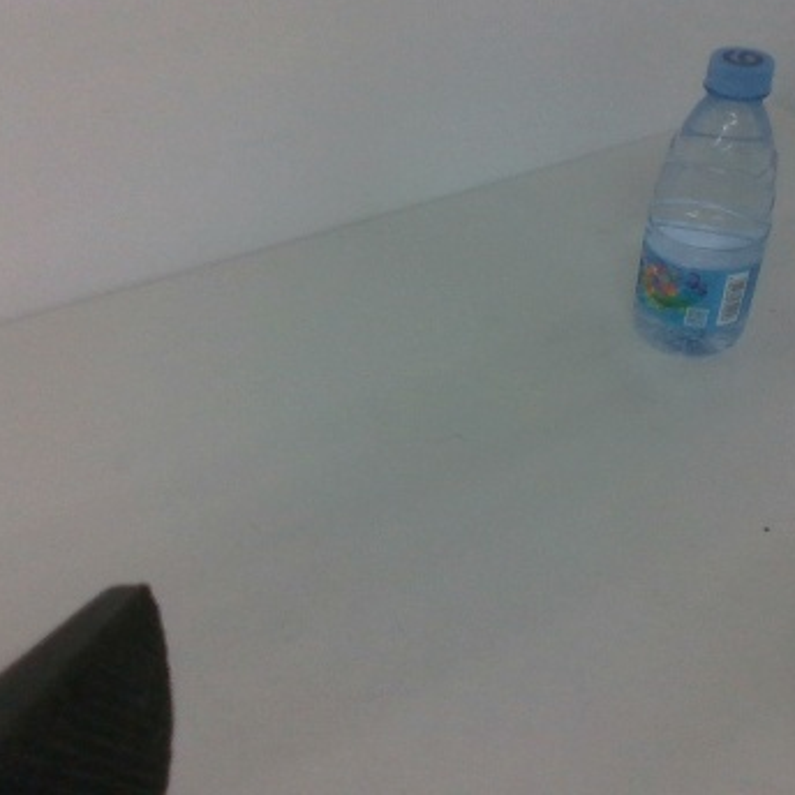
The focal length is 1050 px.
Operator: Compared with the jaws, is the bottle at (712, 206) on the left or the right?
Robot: Should be right.
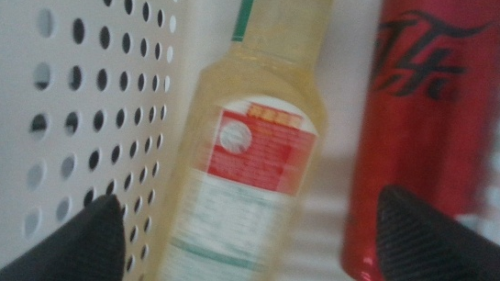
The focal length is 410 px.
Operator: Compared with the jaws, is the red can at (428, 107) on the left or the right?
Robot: Should be right.
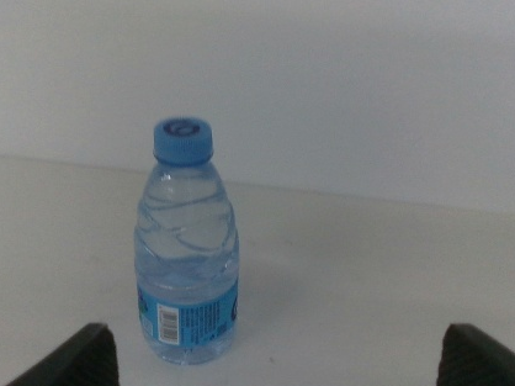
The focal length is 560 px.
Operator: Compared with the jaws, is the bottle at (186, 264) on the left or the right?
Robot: Should be left.
